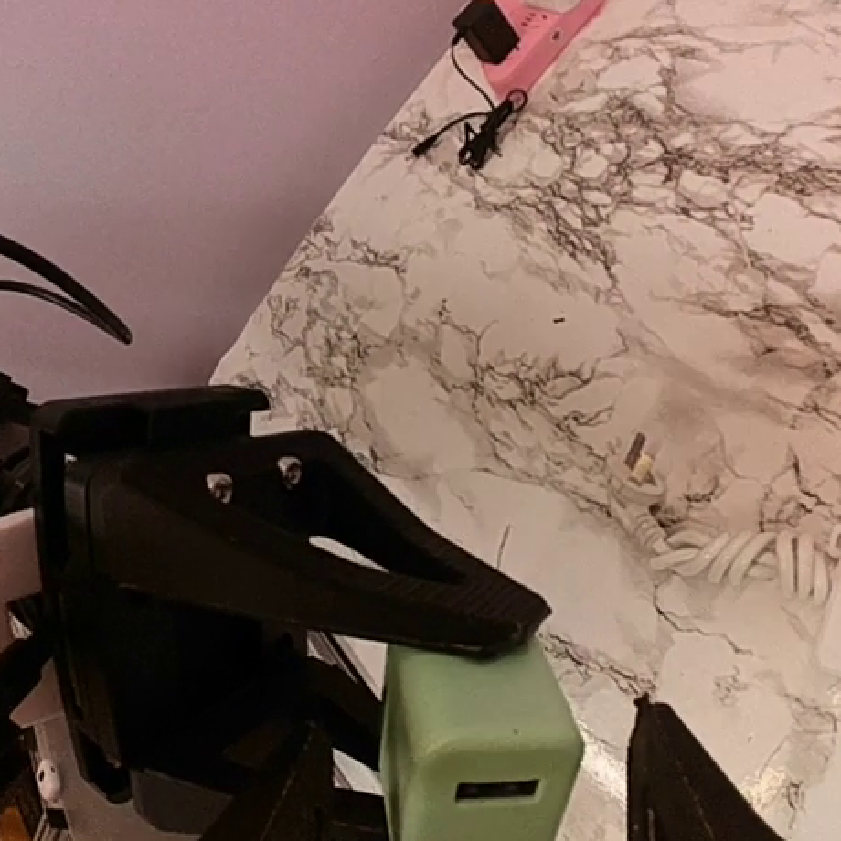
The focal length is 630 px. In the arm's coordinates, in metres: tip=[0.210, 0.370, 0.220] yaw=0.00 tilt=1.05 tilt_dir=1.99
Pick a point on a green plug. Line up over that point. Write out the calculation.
Green plug: at (483, 745)
Where the gripper would land: (469, 750)
Gap right in the image ≈ 0.011 m
Gap up in the image ≈ 0.001 m
Image right, in the arm's axes = (cos(yaw), sin(yaw)) = (cos(0.00), sin(0.00)) = (1.000, 0.000)
Image up, in the arm's axes = (-sin(yaw), cos(yaw)) = (0.000, 1.000)
Move = gap right × image right + gap up × image up = 0.011 × (1.000, 0.000) + 0.001 × (0.000, 1.000) = (0.011, 0.001) m
New position = tip + move = (0.210, 0.370) + (0.011, 0.001) = (0.221, 0.371) m
Distance to move = √(0.011² + 0.001²) = 0.011 m
Lined up before moving (within 0.02 m)? 0.011 < 0.02, so yes
